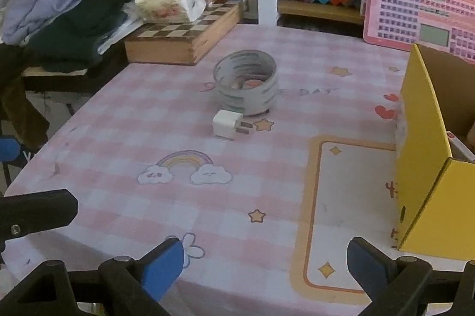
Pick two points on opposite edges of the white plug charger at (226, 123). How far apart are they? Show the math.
Actual size ≈ 4.6 cm
Edges: (212, 120), (248, 129)
Size in pixels = √((248 - 212)² + (129 - 120)²) = 37 px
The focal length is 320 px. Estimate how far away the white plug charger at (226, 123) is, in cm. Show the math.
Depth = focal length × actual size / size in pixels = 320 × 4.6 / 37 = 39.8 cm
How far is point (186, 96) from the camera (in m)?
0.463
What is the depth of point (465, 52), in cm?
57.2
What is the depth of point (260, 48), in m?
0.589
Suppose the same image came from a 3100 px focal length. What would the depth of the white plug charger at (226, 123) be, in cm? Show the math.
Depth = focal length × actual size / size in pixels = 3100 × 4.6 / 37 = 385.4 cm
